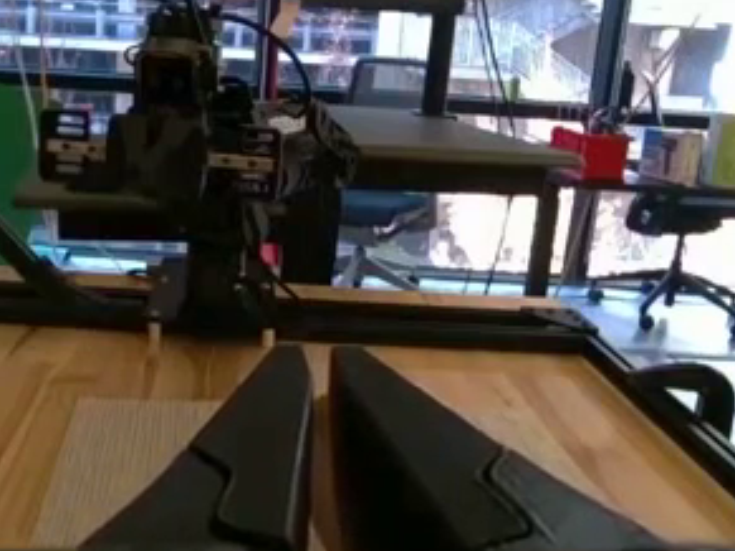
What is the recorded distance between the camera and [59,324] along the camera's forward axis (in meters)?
0.745

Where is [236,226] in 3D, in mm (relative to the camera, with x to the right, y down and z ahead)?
(-121, -45, 741)

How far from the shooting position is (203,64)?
61.1 cm

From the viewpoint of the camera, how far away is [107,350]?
708 mm

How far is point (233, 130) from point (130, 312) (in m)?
0.233

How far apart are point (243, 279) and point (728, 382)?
0.422 m

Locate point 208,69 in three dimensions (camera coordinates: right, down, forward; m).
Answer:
(-0.123, -0.159, 0.617)

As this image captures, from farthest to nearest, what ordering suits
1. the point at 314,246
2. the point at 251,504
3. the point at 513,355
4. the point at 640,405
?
the point at 314,246
the point at 513,355
the point at 640,405
the point at 251,504

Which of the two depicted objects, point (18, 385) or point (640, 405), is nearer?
point (18, 385)

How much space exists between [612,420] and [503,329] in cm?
17.0

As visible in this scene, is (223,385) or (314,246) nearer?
(223,385)

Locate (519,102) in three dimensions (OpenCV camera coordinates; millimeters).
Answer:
(658, -774, 3757)

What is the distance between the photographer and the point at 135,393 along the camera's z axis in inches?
24.93

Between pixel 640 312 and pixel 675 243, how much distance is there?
12.97 inches

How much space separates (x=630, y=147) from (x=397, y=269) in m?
1.033

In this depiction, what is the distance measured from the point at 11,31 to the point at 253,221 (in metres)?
2.976

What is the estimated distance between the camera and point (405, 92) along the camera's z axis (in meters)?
3.112

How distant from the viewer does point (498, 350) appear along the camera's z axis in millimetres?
828

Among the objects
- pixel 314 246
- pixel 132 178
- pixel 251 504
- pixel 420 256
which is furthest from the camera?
pixel 420 256

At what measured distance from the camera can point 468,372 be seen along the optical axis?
76.2 cm

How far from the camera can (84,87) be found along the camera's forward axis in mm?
3304

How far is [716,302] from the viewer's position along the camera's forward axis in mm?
3704

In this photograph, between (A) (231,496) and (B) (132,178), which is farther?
(B) (132,178)
